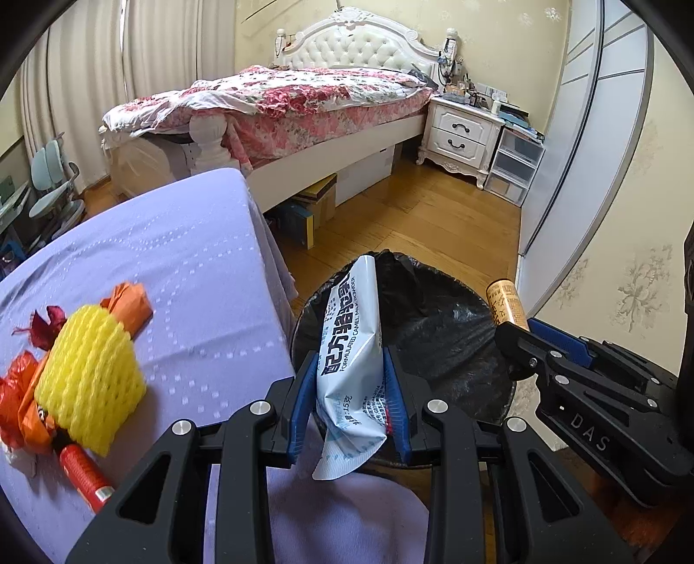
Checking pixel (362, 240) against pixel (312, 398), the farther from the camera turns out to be pixel (362, 240).
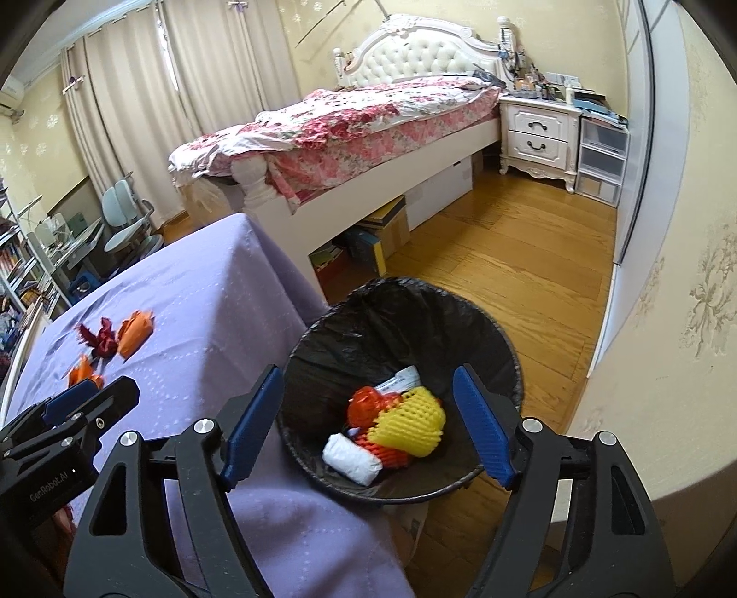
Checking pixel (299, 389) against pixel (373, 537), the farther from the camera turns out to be pixel (299, 389).
